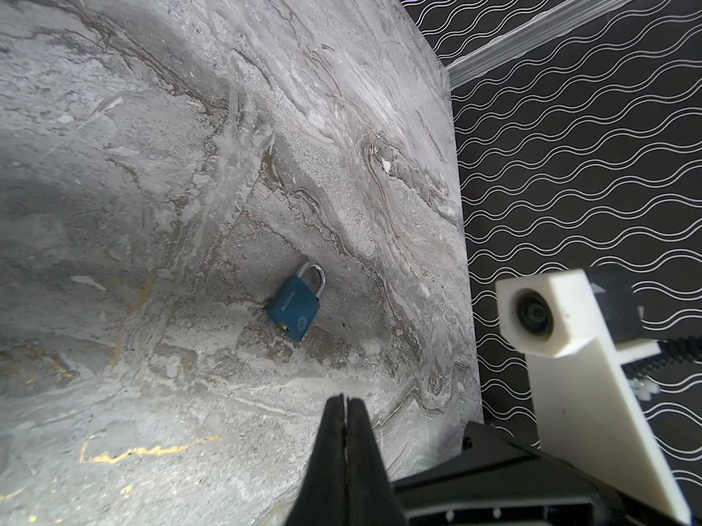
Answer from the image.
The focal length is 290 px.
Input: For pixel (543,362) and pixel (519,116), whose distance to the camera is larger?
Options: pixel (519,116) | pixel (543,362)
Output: pixel (519,116)
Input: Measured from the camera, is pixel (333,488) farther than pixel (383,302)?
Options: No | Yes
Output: No
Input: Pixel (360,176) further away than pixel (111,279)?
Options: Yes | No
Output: Yes
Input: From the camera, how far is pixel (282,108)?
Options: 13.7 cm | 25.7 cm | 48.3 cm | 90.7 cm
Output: 25.7 cm
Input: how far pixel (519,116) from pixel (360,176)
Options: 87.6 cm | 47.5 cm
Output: 47.5 cm
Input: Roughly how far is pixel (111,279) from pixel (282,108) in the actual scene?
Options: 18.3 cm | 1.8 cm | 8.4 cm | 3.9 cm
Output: 18.3 cm
